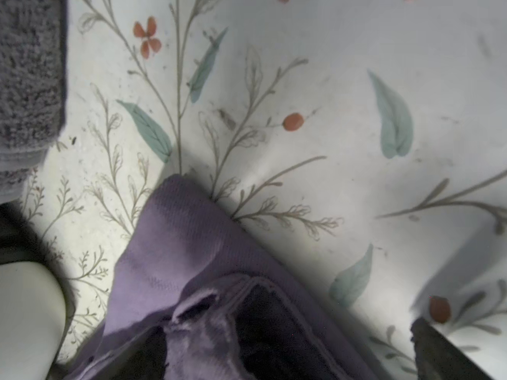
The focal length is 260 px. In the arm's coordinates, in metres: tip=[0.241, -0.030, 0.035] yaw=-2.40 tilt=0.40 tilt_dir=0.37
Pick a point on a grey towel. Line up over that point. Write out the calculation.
Grey towel: at (2, 8)
Spot straight below the gripper: (289, 340)
Gap right in the image: about -0.112 m
Gap up in the image: about 0.108 m
Image right, in the arm's axes = (cos(yaw), sin(yaw)) = (cos(-2.40), sin(-2.40)) = (-0.737, -0.675)
Image up, in the arm's axes = (-sin(yaw), cos(yaw)) = (0.675, -0.737)
Move = gap right * image right + gap up * image up = -0.112 * (-0.737, -0.675) + 0.108 * (0.675, -0.737) = (0.155, -0.004) m
Goal = tip + move = (0.241, -0.030) + (0.155, -0.004) = (0.396, -0.034) m
Distance to move = sqrt(0.155^2 + (-0.004)^2) = 0.155 m
Lined up to begin with (within 0.02 m)? 0.155 >= 0.02, so no
